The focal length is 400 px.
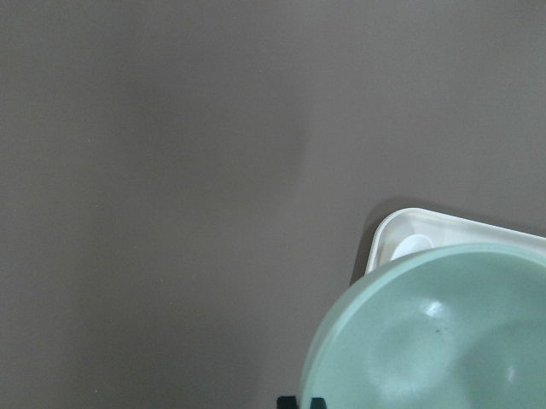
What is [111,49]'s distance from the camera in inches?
12.14

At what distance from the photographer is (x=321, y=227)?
0.347 metres

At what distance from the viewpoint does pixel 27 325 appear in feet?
1.042

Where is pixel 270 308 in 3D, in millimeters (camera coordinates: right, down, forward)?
(-3, 88, 346)

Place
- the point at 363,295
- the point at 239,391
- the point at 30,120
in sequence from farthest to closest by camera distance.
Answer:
the point at 239,391 → the point at 30,120 → the point at 363,295

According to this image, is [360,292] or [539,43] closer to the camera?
[360,292]

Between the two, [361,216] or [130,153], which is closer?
[130,153]

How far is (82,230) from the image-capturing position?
0.317 m

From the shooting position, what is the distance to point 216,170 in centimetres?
32.9

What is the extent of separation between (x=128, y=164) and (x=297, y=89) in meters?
0.151

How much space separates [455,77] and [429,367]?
263 mm

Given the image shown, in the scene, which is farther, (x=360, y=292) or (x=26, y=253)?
(x=26, y=253)

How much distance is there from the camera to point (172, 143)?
0.322 metres

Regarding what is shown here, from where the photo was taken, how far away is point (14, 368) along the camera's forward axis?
0.319 metres

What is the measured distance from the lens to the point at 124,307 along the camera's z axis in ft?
1.075

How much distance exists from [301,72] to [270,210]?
11.9 cm

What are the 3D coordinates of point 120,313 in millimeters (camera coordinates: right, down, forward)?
(-126, 88, 328)

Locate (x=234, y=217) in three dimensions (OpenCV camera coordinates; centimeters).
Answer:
(-3.3, 0.9, 33.5)

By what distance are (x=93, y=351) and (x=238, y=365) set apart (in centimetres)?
12.1

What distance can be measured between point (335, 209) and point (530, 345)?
0.607ft

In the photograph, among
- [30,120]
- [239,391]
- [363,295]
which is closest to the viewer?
[363,295]

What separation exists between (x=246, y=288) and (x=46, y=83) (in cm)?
22.8

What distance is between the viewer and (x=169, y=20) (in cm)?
31.3
